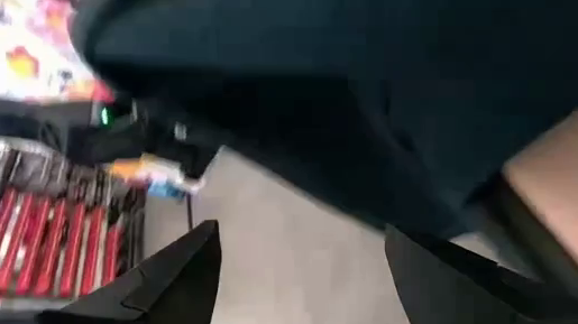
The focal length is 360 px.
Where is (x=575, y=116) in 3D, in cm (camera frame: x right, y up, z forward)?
(11.0, 1.8, 14.4)

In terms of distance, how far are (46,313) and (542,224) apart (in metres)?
0.17

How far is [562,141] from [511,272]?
98 millimetres

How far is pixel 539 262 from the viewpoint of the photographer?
0.14m

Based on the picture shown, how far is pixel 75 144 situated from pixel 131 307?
381 mm

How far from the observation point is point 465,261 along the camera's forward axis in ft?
0.26

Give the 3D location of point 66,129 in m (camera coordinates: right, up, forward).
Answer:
(-0.233, 0.034, 0.371)

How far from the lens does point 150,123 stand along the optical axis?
0.40 meters

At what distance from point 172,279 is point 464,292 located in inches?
2.22

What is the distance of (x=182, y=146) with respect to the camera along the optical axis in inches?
16.69

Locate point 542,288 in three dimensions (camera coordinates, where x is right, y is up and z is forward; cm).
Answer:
(4.7, -2.3, 6.8)

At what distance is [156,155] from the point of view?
41.8 centimetres

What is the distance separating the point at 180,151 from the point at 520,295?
1.311ft

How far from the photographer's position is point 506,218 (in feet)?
0.51

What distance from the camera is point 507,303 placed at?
62mm

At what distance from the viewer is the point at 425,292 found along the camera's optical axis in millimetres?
86

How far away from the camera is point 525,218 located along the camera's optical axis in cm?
14.9
